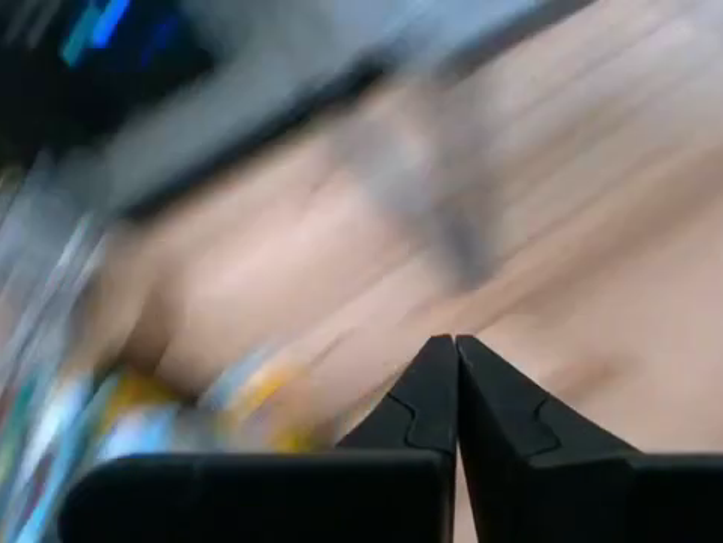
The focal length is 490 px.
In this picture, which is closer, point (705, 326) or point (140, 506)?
point (140, 506)

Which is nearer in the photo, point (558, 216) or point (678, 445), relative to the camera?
point (678, 445)

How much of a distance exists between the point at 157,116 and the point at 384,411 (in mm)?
470

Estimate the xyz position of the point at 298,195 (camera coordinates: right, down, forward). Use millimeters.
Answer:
(-45, -56, 364)

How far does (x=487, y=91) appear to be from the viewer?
367mm

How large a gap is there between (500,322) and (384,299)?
2.77 inches

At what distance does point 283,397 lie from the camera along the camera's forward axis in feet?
0.913

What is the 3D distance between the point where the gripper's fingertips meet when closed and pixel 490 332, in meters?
0.161

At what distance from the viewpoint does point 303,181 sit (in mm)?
371

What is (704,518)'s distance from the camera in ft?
0.111

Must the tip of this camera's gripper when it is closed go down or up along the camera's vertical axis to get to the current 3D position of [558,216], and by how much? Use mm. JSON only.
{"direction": "up", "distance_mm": 54}

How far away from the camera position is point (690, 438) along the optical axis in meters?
0.203

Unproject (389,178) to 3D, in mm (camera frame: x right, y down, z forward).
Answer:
(21, -66, 347)

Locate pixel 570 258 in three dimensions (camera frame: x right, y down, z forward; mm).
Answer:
(120, -7, 269)

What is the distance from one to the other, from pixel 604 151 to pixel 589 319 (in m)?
0.124

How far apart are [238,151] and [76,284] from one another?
160 mm

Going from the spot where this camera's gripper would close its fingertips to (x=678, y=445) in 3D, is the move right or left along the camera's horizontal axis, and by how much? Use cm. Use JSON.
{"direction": "right", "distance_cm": 12.1}

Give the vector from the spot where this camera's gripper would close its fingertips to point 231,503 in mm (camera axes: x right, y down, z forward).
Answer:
(-31, -3, -71)

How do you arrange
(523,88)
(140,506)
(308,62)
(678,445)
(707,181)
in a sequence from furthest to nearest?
(308,62), (523,88), (707,181), (678,445), (140,506)

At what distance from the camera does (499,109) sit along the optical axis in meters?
0.353

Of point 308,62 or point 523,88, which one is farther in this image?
point 308,62

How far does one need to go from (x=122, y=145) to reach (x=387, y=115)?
246 millimetres

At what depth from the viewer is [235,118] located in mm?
432

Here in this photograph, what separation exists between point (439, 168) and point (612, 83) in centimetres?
14.1

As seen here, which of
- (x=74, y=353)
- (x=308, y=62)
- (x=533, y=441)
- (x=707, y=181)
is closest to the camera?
(x=533, y=441)

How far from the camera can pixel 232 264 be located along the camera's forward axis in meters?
0.346

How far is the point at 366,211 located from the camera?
13.23 inches
